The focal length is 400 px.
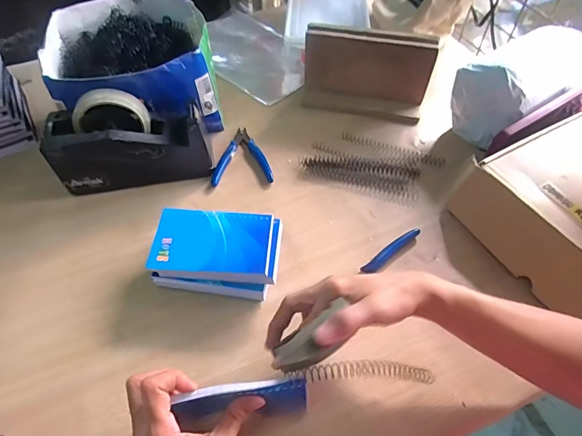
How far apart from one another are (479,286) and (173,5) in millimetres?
646

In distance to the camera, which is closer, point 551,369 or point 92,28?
point 551,369

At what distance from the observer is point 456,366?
17.12 inches

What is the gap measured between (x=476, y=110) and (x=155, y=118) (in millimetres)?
474

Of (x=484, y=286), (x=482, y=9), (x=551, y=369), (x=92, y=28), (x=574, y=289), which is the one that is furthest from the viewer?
(x=482, y=9)

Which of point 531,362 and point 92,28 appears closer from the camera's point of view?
point 531,362

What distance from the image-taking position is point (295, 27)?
0.753 m

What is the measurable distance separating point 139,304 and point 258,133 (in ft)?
1.076

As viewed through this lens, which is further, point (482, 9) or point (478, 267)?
point (482, 9)

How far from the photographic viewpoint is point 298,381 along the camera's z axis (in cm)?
35.1

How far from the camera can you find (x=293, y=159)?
24.52 inches

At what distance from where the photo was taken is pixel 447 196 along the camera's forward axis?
0.562m

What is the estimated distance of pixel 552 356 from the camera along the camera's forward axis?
1.140 ft

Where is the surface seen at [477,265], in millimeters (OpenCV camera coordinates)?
(238, 60, 513)

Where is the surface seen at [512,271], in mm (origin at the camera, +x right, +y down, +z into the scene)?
(274, 67, 498)

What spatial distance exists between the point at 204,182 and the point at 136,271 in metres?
0.165

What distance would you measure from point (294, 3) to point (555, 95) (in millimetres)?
510

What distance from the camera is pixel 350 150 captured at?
0.629 m

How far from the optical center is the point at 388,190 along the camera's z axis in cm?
58.2

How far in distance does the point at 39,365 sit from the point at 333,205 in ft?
1.322

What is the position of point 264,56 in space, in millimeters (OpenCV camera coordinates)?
(-55, -328, 815)

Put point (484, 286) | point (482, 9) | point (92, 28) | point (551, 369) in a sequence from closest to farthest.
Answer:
1. point (551, 369)
2. point (484, 286)
3. point (92, 28)
4. point (482, 9)

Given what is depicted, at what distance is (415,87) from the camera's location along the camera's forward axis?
659mm
